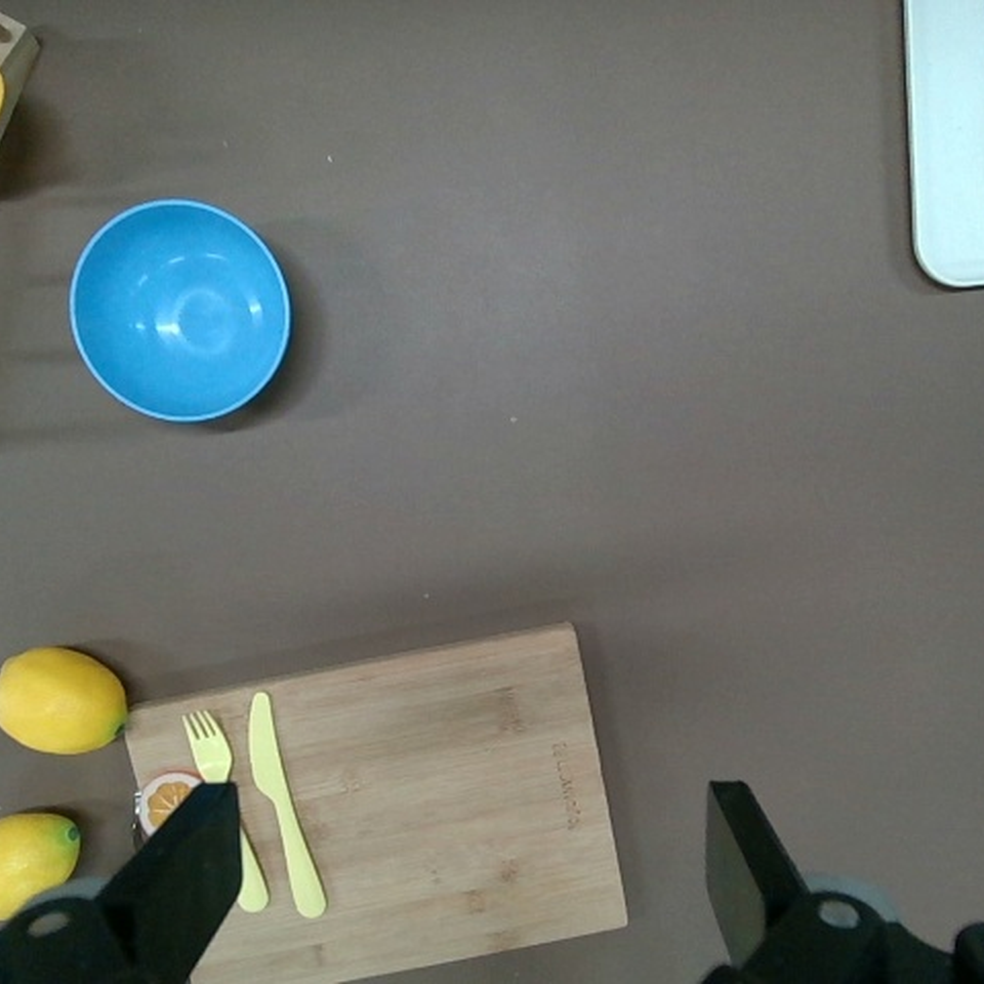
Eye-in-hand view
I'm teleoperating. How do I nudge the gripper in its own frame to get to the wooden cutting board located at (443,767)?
You'd move 4.9 cm to the left, 16.5 cm down and 39.3 cm forward.

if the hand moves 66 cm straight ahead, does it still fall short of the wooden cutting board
No

